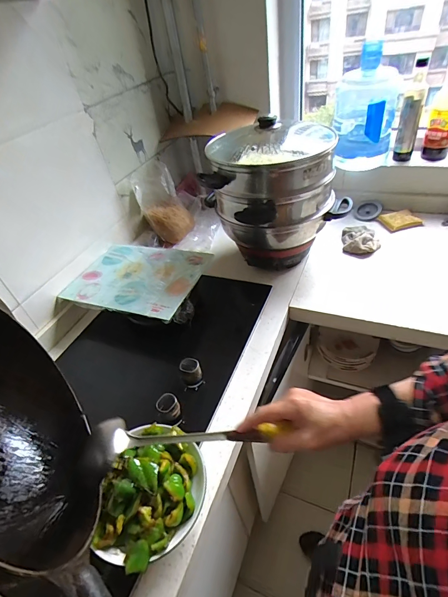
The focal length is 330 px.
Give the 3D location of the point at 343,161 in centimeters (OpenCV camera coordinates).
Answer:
(37.5, -42.9, 101.9)

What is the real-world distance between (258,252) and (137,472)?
591 millimetres

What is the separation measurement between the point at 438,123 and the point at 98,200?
101.8 centimetres

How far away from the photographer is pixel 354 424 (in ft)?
1.251

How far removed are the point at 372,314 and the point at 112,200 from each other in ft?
2.832

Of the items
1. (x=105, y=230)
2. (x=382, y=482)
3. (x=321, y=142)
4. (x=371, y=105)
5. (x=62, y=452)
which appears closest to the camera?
(x=382, y=482)

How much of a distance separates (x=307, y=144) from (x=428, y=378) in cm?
59.9

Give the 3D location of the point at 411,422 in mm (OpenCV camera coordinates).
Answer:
(210, 139, 365)

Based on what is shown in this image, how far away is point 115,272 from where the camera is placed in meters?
0.888

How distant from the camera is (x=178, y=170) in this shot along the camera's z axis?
130.7cm

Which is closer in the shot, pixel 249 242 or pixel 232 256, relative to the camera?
pixel 249 242

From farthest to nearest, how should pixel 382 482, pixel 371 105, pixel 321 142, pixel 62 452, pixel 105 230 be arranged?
pixel 105 230
pixel 371 105
pixel 321 142
pixel 62 452
pixel 382 482

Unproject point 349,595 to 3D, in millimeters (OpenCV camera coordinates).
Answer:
(96, 227, 249)

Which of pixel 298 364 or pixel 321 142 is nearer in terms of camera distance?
pixel 321 142

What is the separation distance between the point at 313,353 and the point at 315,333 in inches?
2.65

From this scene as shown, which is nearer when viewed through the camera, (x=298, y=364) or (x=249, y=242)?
(x=249, y=242)

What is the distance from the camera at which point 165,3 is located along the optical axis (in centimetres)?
94.5

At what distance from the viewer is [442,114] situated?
0.906 meters

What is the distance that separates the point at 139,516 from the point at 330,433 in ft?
1.020

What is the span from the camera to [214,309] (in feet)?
3.148

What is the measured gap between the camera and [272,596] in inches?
39.74

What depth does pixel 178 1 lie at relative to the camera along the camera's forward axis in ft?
3.069

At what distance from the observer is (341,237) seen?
99.7cm
